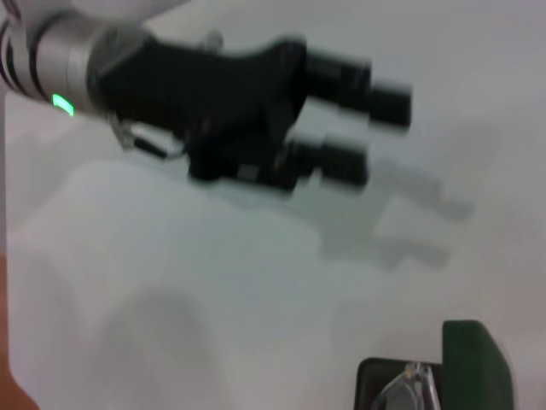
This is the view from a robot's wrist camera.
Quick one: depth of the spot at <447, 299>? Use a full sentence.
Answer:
The spot at <447, 299> sits 12.8 in from the camera.
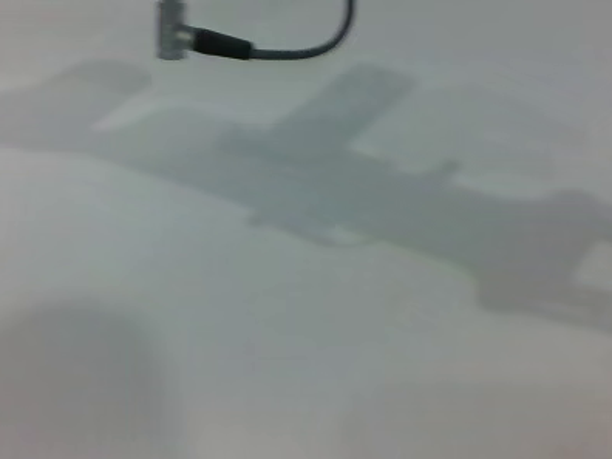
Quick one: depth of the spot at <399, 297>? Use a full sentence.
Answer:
The spot at <399, 297> sits 15.1 in from the camera.
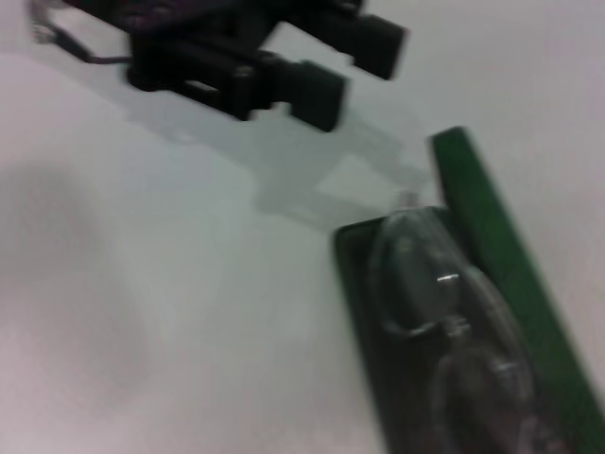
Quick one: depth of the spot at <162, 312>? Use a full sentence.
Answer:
The spot at <162, 312> sits 11.9 in from the camera.
